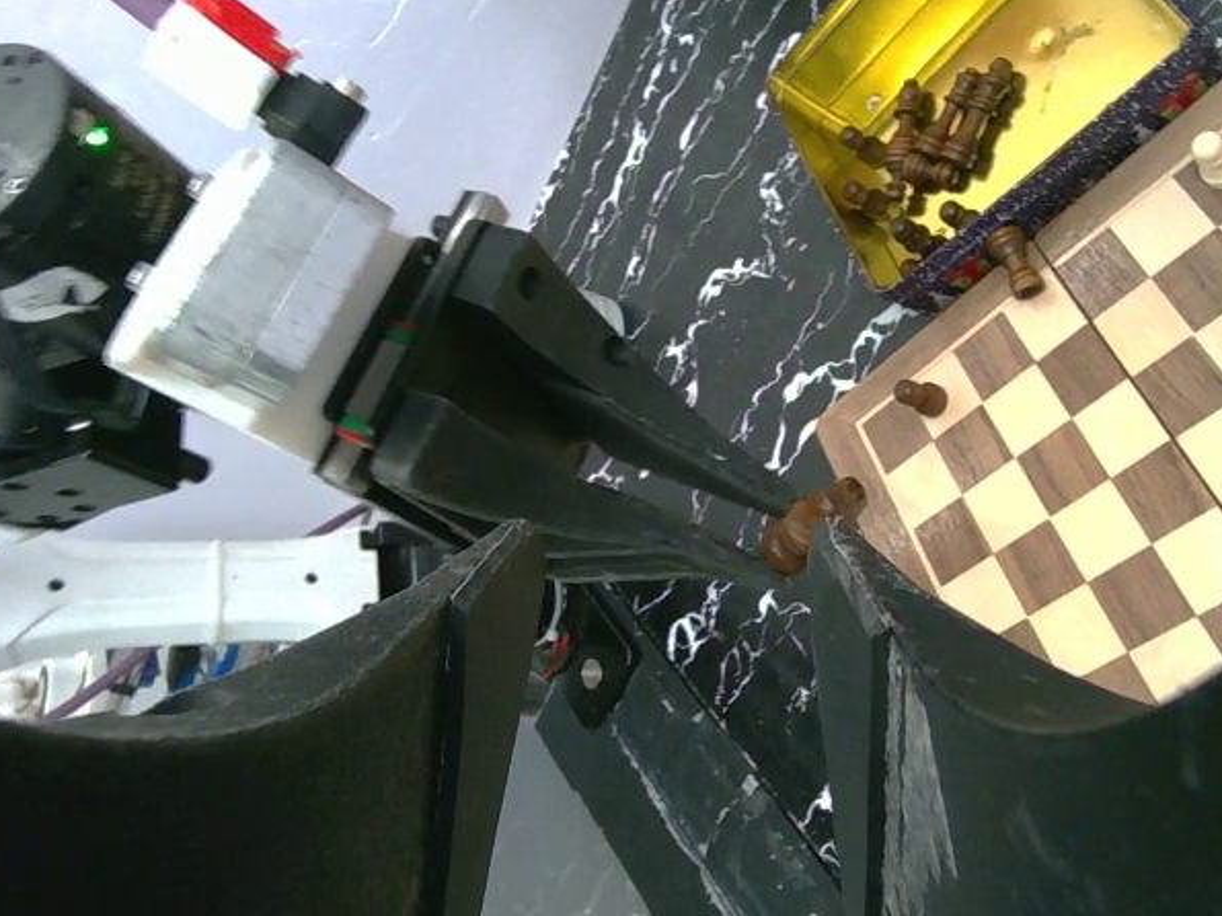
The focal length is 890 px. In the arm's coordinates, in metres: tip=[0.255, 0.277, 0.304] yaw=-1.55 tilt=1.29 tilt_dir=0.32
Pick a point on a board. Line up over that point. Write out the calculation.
Board: pixel (1177, 500)
Where the gripper would land: (1195, 619)
Error right in the picture ≈ 0.000 m
Error up in the picture ≈ 0.045 m
Picture right, in the arm's axes = (cos(yaw), sin(yaw)) = (cos(-1.55), sin(-1.55)) = (0.021, -1.000)
Picture up, in the arm's axes = (-sin(yaw), cos(yaw)) = (1.000, 0.021)
Move = error right × picture right + error up × picture up = 0.000 × (0.021, -1.000) + 0.045 × (1.000, 0.021) = (0.045, 0.001) m
New position = tip + move = (0.255, 0.277) + (0.045, 0.001) = (0.300, 0.278) m
Distance to move = √(0.045² + 0.001²) = 0.045 m
Already lined up (within 0.02 m)? 0.045 ≥ 0.02, so no
